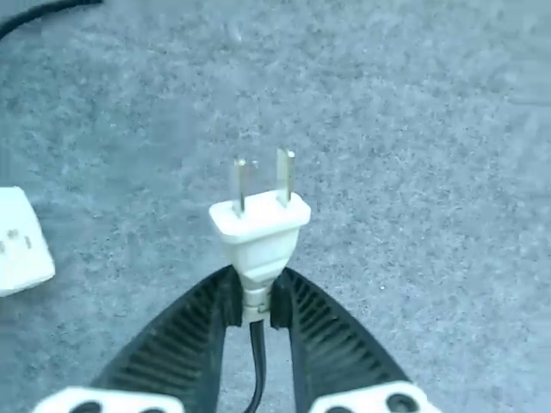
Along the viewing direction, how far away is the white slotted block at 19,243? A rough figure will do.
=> 18 centimetres
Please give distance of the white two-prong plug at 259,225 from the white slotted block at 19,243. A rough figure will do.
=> 14 centimetres
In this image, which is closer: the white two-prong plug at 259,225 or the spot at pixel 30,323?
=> The white two-prong plug at 259,225
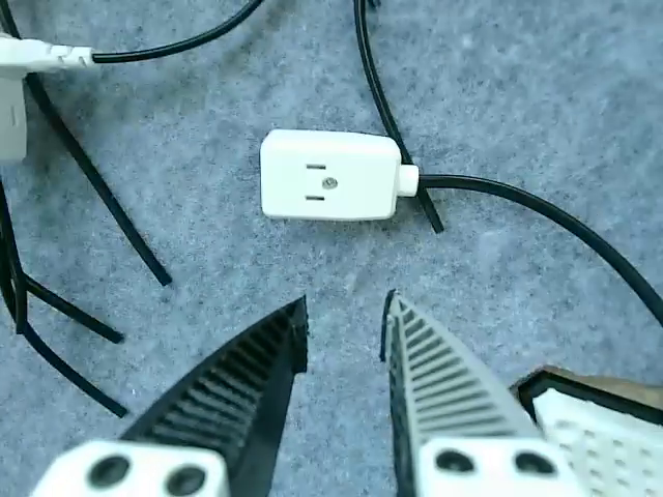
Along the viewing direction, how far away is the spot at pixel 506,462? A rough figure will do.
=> 7 centimetres
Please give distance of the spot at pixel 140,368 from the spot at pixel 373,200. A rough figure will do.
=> 15 centimetres
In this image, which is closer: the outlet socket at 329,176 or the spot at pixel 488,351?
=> The outlet socket at 329,176
